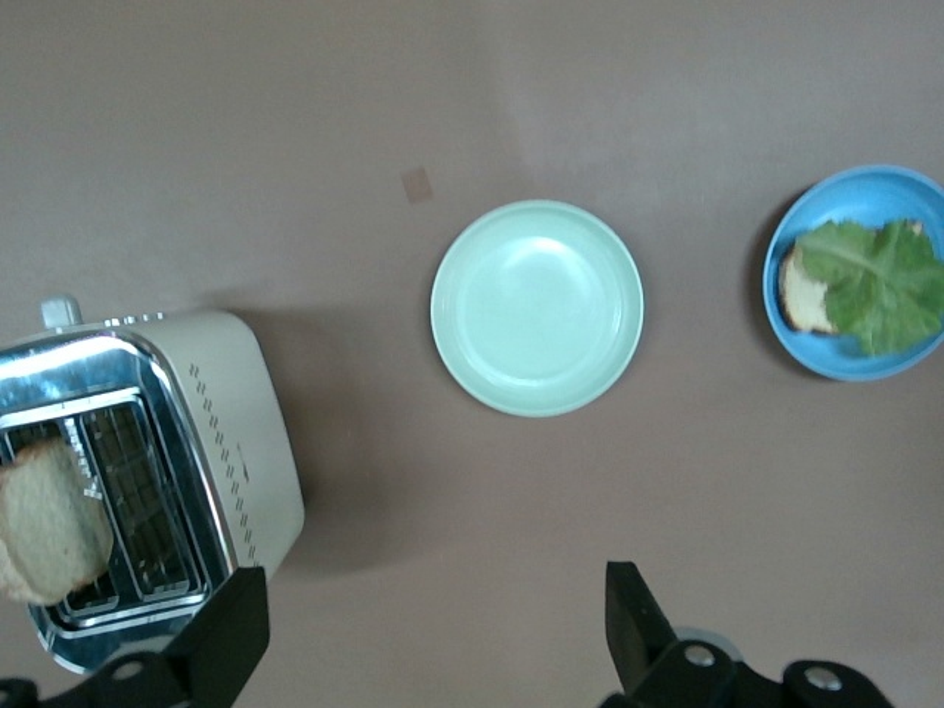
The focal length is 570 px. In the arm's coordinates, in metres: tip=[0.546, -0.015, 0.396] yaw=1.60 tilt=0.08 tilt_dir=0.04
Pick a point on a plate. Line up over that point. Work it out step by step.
Plate: at (536, 309)
Going straight down, the gripper lands at: (465, 356)
Gap right in the image ≈ 0.068 m
Gap up in the image ≈ 0.043 m
Image right, in the arm's axes = (cos(yaw), sin(yaw)) = (cos(1.60), sin(1.60)) = (-0.029, 1.000)
Image up, in the arm's axes = (-sin(yaw), cos(yaw)) = (-1.000, -0.029)
Move = gap right × image right + gap up × image up = 0.068 × (-0.029, 1.000) + 0.043 × (-1.000, -0.029) = (-0.045, 0.067) m
Target = tip + move = (0.546, -0.015) + (-0.045, 0.067) = (0.501, 0.052) m
Length of the move = √((-0.045)² + 0.067²) = 0.081 m
Lined up already (within 0.02 m)? 0.081 ≥ 0.02, so no
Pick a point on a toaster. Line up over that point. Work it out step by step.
Toaster: at (162, 401)
Going straight down, the gripper lands at: (465, 356)
Gap right in the image ≈ -0.200 m
Gap up in the image ≈ 0.001 m
Image right, in the arm's axes = (cos(yaw), sin(yaw)) = (cos(1.60), sin(1.60)) = (-0.029, 1.000)
Image up, in the arm's axes = (-sin(yaw), cos(yaw)) = (-1.000, -0.029)
Move = gap right × image right + gap up × image up = -0.200 × (-0.029, 1.000) + 0.001 × (-1.000, -0.029) = (0.005, -0.200) m
Target = tip + move = (0.546, -0.015) + (0.005, -0.200) = (0.551, -0.215) m
Length of the move = √(0.005² + (-0.200)²) = 0.200 m
Lined up already (within 0.02 m)? 0.200 ≥ 0.02, so no
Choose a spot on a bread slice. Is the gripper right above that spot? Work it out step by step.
Bread slice: at (56, 537)
Going straight down, the gripper lands at: (465, 356)
Gap right in the image ≈ -0.274 m
Gap up in the image ≈ -0.087 m
Image right, in the arm's axes = (cos(yaw), sin(yaw)) = (cos(1.60), sin(1.60)) = (-0.029, 1.000)
Image up, in the arm's axes = (-sin(yaw), cos(yaw)) = (-1.000, -0.029)
Move = gap right × image right + gap up × image up = -0.274 × (-0.029, 1.000) + (-0.087) × (-1.000, -0.029) = (0.095, -0.271) m
Target = tip + move = (0.546, -0.015) + (0.095, -0.271) = (0.641, -0.286) m
Length of the move = √(0.095² + (-0.271)²) = 0.287 m
Lined up (within 0.02 m)? 0.287 ≥ 0.02, so no
